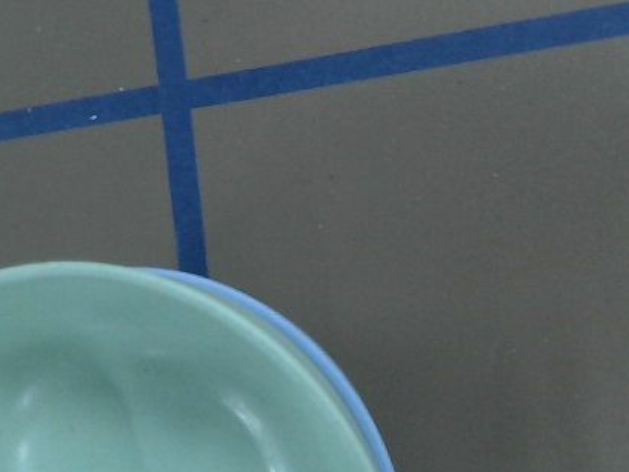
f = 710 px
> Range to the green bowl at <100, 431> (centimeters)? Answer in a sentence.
I'd estimate 20.5 centimeters.
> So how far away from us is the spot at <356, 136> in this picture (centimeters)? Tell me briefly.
Around 22.0 centimeters.
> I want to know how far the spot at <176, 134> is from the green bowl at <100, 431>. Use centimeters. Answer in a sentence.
I get 9.2 centimeters.
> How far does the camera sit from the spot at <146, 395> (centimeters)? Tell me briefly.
Roughly 20.3 centimeters.
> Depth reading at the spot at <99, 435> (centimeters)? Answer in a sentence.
I'd estimate 20.5 centimeters.
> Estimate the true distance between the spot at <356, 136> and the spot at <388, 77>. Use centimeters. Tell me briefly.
Just about 2.1 centimeters.
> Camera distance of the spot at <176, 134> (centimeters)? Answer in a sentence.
It's 23.0 centimeters away.
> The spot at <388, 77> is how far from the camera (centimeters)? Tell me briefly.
Depth: 21.8 centimeters.
